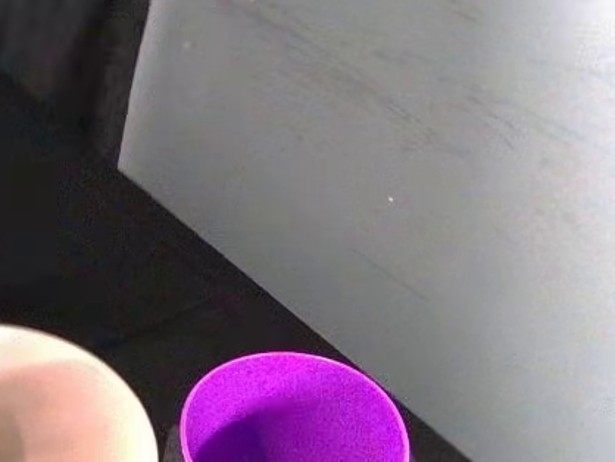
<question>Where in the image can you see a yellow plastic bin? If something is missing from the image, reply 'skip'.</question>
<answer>skip</answer>
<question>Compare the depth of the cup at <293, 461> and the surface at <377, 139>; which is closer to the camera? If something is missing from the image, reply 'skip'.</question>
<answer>The cup at <293, 461> is closest.</answer>
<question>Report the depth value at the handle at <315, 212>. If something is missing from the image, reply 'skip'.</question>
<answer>skip</answer>
